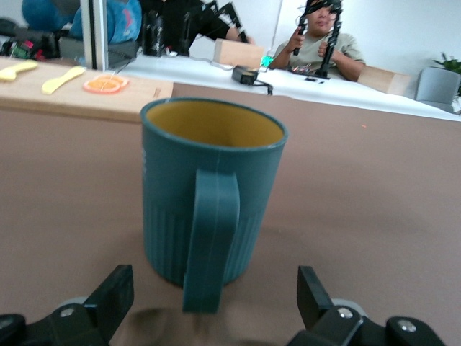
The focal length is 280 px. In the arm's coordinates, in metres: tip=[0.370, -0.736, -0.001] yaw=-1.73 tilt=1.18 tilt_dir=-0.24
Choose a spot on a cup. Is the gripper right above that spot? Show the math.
Cup: at (212, 151)
Spot straight below the gripper: (215, 281)
Offset right in the image ~ -0.013 m
Offset up in the image ~ -0.006 m (measured parallel to the ground, though from here the point appears above the landing spot)
Image right, in the arm's axes = (cos(yaw), sin(yaw)) = (cos(-1.73), sin(-1.73)) = (-0.159, -0.987)
Image up, in the arm's axes = (-sin(yaw), cos(yaw)) = (0.987, -0.159)
Move = offset right * image right + offset up * image up = -0.013 * (-0.159, -0.987) + (-0.006) * (0.987, -0.159) = (-0.004, 0.014) m
Goal = tip + move = (0.370, -0.736) + (-0.004, 0.014) = (0.366, -0.722) m
Distance to move = sqrt((-0.004)**2 + 0.014**2) = 0.015 m
Lined up (within 0.02 m)? 0.015 < 0.02, so yes
